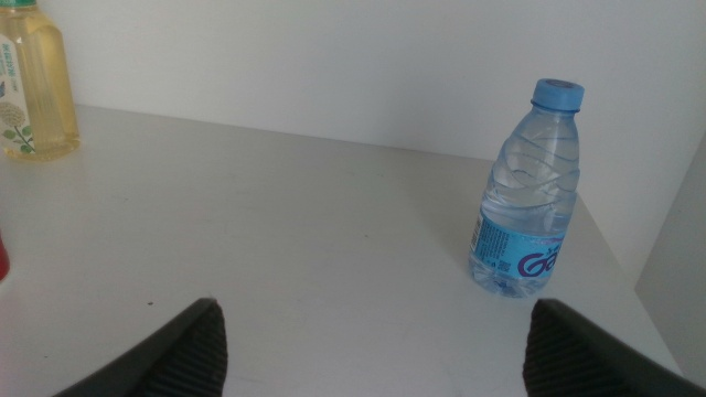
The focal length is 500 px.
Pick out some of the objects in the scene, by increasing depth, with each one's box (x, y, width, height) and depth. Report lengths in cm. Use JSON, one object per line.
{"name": "clear plastic water bottle", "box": [469, 79, 115, 219], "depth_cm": 34.7}
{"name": "yellow liquid bottle", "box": [0, 0, 79, 161], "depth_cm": 51.1}

